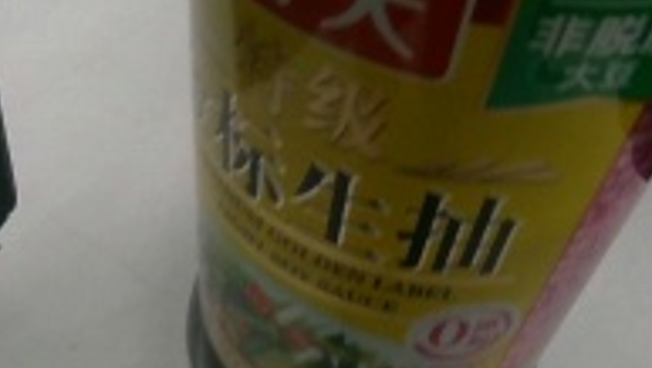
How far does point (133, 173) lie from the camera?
19.1 cm

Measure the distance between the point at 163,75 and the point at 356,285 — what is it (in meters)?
0.148

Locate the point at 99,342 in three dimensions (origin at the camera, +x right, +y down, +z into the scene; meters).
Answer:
(-0.049, 0.034, 0.160)

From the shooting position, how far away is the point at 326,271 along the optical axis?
86 mm

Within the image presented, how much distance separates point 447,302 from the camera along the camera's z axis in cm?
8.6

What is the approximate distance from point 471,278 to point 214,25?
0.134 feet

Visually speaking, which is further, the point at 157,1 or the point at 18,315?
the point at 157,1

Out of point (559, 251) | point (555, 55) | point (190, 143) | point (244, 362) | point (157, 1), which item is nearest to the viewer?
point (555, 55)

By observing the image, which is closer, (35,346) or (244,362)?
(244,362)

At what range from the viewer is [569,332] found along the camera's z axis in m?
0.175

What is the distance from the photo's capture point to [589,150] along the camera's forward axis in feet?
0.230

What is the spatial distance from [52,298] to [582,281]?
0.123m

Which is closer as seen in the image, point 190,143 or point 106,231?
point 106,231

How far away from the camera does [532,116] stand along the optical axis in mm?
65

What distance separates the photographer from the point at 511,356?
9.1cm

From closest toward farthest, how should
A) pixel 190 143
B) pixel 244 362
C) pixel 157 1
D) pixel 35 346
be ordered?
pixel 244 362, pixel 35 346, pixel 190 143, pixel 157 1

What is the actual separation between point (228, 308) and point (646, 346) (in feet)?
0.399

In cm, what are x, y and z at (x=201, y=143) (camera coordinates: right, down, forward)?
(-1.3, -0.4, 7.7)

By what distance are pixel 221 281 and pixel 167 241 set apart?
0.095 m

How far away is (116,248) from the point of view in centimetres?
17.6

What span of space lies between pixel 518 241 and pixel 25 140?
154 millimetres

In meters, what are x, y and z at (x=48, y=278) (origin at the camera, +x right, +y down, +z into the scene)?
(-0.063, 0.021, 0.168)

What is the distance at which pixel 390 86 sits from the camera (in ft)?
0.211
